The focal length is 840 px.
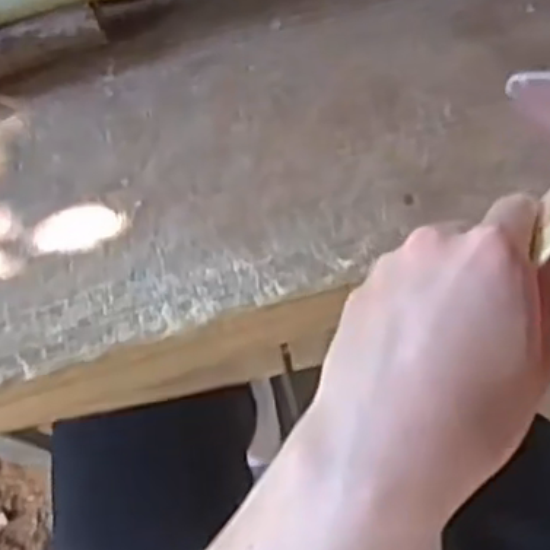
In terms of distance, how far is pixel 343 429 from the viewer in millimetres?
297

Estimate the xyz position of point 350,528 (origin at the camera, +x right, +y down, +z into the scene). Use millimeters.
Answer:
(24, 80, 289)

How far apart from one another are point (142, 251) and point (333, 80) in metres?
0.151

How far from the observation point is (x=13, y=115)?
19.40 inches

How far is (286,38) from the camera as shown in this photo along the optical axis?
50.1 cm

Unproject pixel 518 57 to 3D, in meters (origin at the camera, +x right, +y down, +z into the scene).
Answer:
(0.145, -0.130, 0.488)

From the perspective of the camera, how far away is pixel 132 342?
1.505 ft

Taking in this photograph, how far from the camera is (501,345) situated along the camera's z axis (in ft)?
0.987

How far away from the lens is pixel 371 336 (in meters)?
0.319

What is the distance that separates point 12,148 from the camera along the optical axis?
1.598 feet

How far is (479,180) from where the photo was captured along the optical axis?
46.6cm

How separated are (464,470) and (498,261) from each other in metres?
0.072

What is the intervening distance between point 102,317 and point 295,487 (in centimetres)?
19.4

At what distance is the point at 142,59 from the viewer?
1.636 ft

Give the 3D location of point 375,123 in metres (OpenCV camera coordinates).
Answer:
(0.058, -0.089, 0.481)
